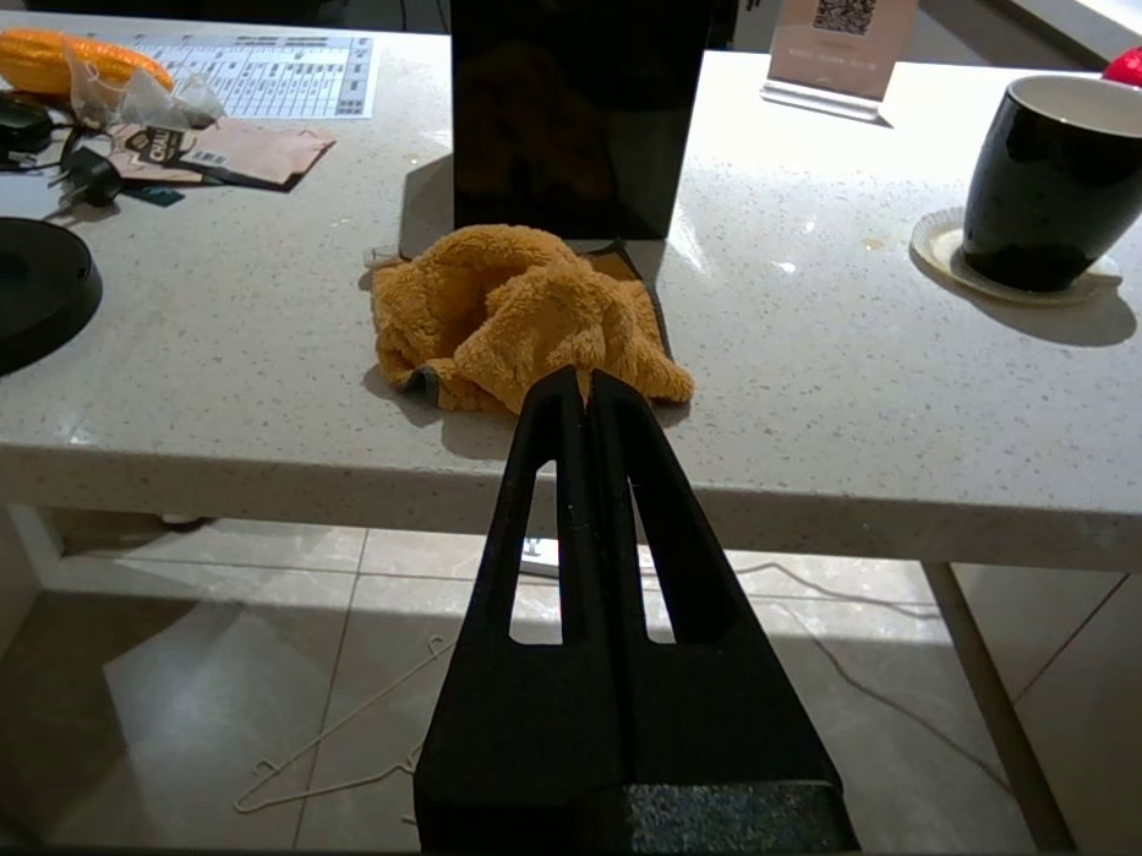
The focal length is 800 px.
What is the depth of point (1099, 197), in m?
0.407
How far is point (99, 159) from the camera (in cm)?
44.3
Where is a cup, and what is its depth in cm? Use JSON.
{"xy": [1087, 136], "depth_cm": 38.8}
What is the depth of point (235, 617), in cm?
128.1
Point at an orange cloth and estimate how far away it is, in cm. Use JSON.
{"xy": [495, 314], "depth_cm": 31.9}
